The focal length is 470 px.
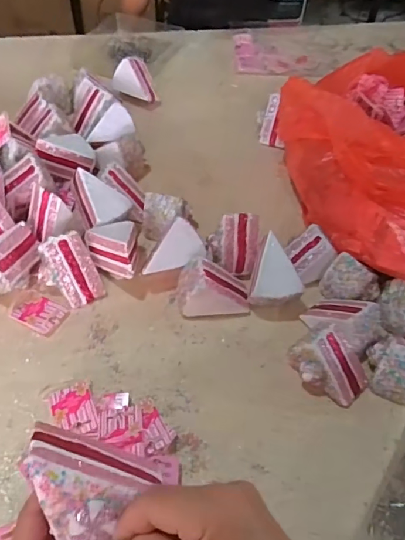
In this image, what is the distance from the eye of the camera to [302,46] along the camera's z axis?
120.5cm

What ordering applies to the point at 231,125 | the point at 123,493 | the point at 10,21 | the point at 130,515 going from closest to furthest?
the point at 130,515, the point at 123,493, the point at 231,125, the point at 10,21

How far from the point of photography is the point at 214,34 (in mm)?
1185

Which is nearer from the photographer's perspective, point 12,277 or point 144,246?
point 12,277

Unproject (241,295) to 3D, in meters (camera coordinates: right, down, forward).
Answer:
(0.051, 0.034, 0.613)

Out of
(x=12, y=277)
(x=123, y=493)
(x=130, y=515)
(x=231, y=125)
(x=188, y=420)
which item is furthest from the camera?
(x=231, y=125)

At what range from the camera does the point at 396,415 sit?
0.543 meters

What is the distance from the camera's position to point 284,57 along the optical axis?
45.84 inches

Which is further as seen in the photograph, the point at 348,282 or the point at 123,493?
the point at 348,282

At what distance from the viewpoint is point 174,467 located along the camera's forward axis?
0.476 meters

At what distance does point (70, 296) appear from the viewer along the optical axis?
610 millimetres

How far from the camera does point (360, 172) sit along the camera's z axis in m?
0.618

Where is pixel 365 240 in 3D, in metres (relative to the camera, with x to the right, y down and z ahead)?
(0.210, -0.038, 0.605)

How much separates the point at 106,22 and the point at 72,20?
1394 millimetres

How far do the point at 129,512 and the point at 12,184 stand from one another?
1.844 feet

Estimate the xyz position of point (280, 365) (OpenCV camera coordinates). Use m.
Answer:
(0.095, 0.117, 0.566)

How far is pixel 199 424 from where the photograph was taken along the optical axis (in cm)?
52.0

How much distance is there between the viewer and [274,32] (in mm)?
1218

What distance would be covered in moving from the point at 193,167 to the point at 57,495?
0.681m

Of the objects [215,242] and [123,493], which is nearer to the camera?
[123,493]

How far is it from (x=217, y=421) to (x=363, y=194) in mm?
340

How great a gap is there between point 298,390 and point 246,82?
0.734m

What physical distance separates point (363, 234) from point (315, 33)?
0.885m
